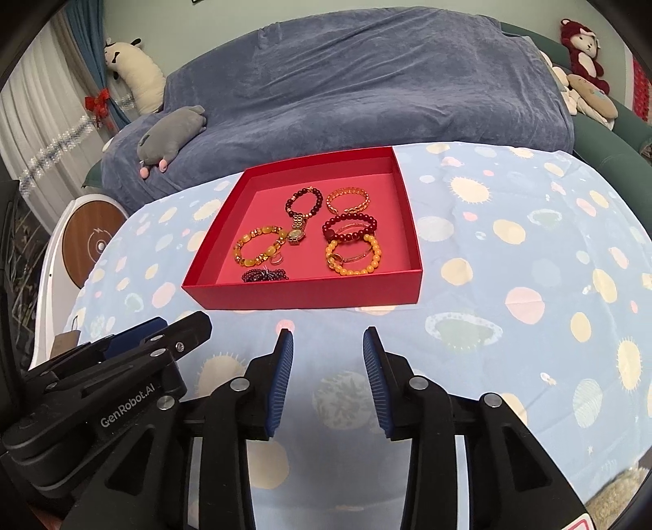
### What distance is the red tray at (301, 300) from the camera at?
[A] 929 millimetres
[B] 467 millimetres
[C] 118 millimetres
[D] 234 millimetres
[D]

### What is the distance between the camera and the point at (361, 252)?
[A] 280 millimetres
[B] 161 millimetres
[A]

### For this image, determine the depth of the point at (163, 314).
[A] 144 millimetres
[B] 289 millimetres
[C] 204 millimetres
[B]

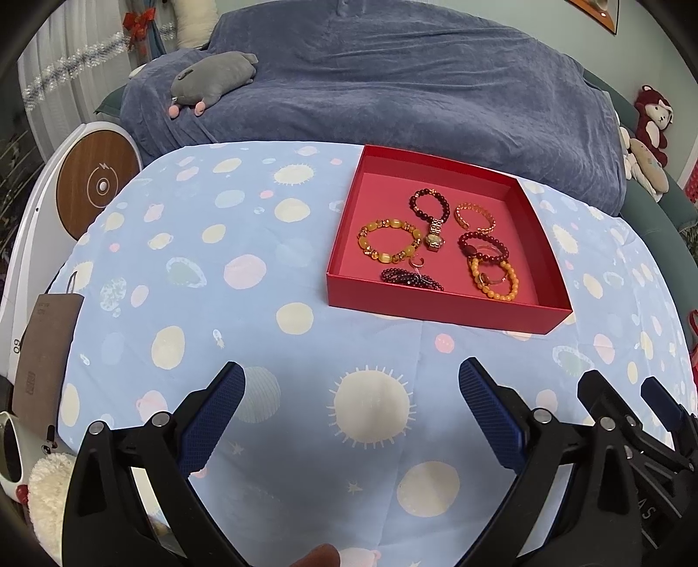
### What distance is the light blue planet-print cloth at (218, 284) from the camera at?
[A] 259 millimetres
[B] 77 millimetres
[C] 141 millimetres
[D] 475 millimetres
[A]

### What is the distance between the camera and the gold watch at (435, 238)?
[A] 588 millimetres
[B] 298 millimetres
[B]

### For this image, determine the depth of the point at (234, 136).
[A] 785 millimetres
[B] 388 millimetres
[A]

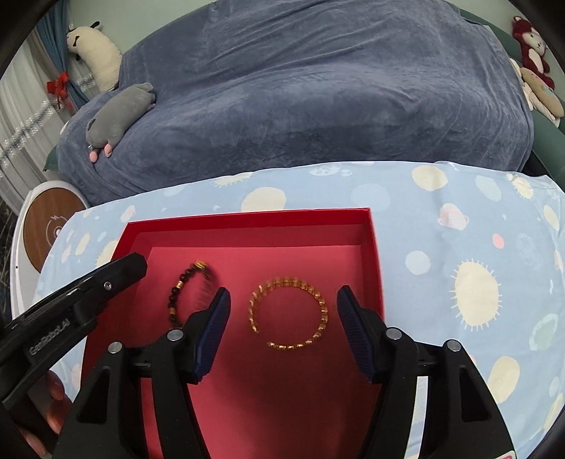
### What distance is the red box at (374, 254) from the camera at?
[A] 32 millimetres
[B] 130 millimetres
[C] 64 millimetres
[D] 264 millimetres
[B]

### What is the distance between the camera and the point at (320, 288)?
[A] 302 millimetres
[B] 171 millimetres
[C] 97 millimetres
[B]

### For this image, determine the depth of the point at (230, 62).
[A] 724 millimetres
[B] 1361 millimetres
[A]

